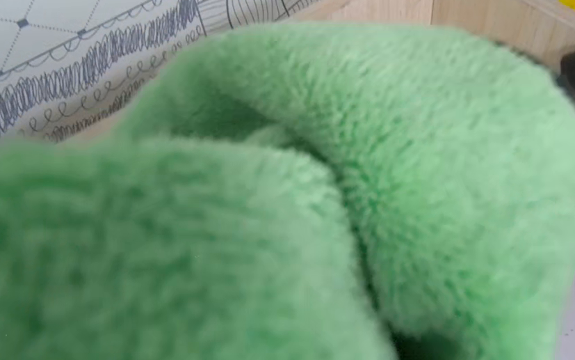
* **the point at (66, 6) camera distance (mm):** 406
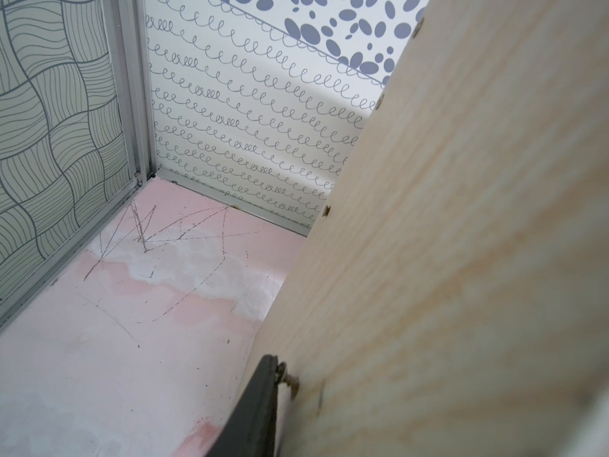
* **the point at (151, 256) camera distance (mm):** 360
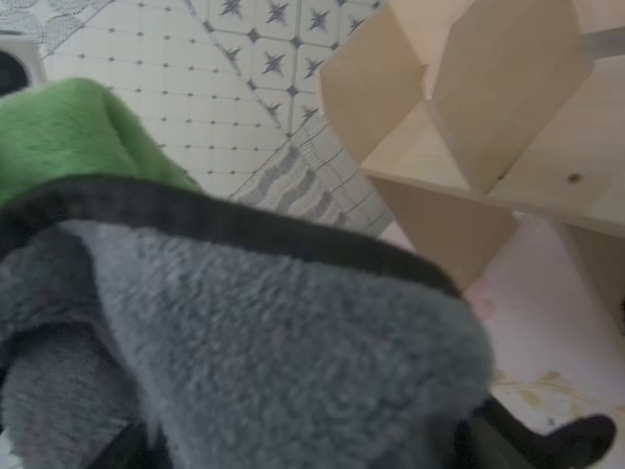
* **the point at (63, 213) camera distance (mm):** 73
